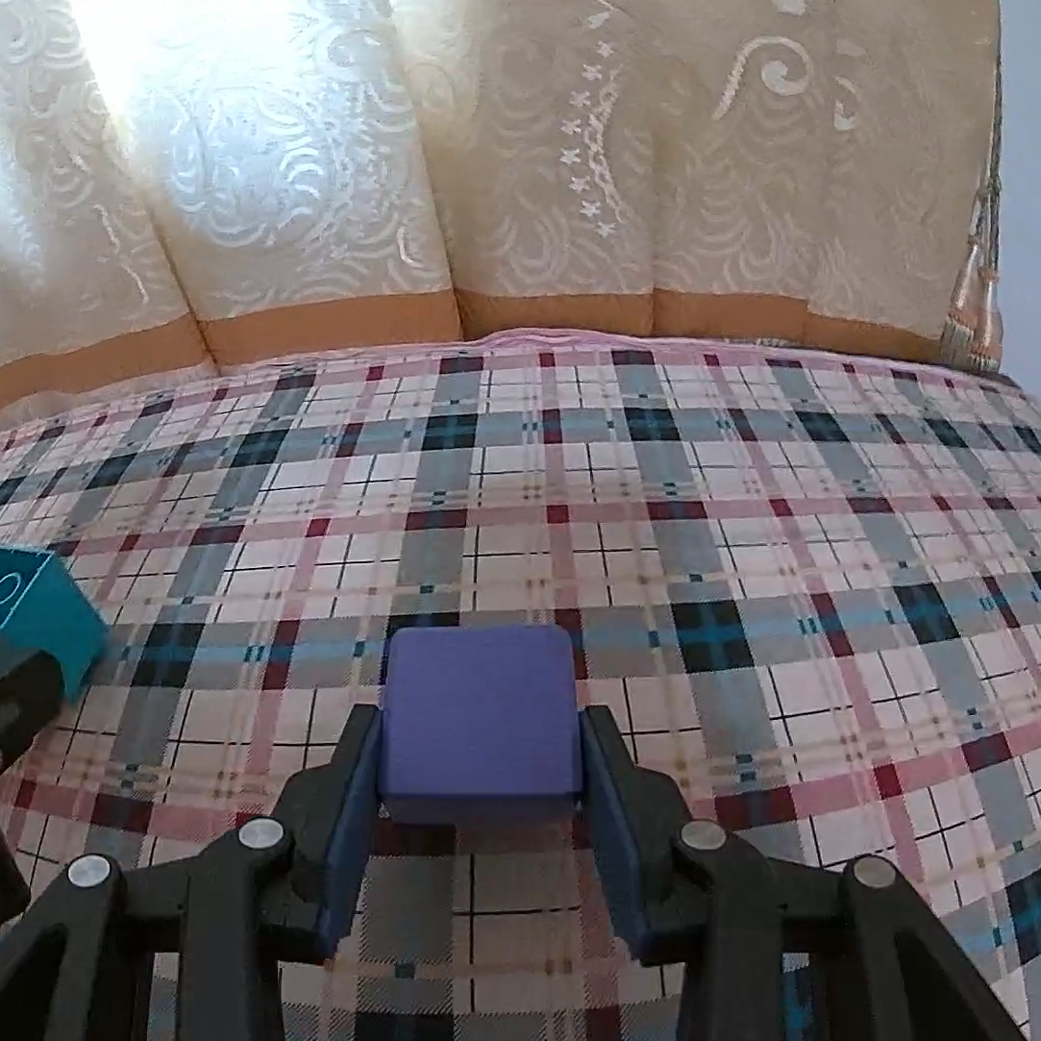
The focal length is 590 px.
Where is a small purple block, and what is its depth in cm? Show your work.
Location: (478, 703)
Opposite edges: (383, 726), (578, 724)
Apparent size = sqrt((578 - 383)**2 + (726 - 724)**2) = 195 px
Actual size ~ 3.8 cm
Distance = focal length * actual size / apparent size = 590 * 3.8 / 195 = 11.5 cm
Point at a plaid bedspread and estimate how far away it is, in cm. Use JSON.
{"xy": [856, 598], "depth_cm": 16.4}
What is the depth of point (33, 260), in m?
0.233
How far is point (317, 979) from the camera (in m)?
0.104
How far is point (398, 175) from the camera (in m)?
0.225
